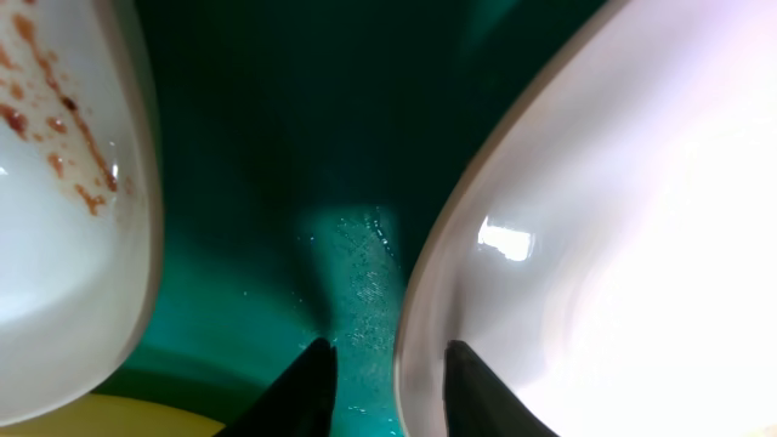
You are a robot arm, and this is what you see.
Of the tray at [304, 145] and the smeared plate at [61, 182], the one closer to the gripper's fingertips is the tray.
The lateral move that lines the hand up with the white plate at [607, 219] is 45 mm to the right.
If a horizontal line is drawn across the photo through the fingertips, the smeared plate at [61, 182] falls above it.
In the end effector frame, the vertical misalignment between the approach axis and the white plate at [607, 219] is 37 mm up.
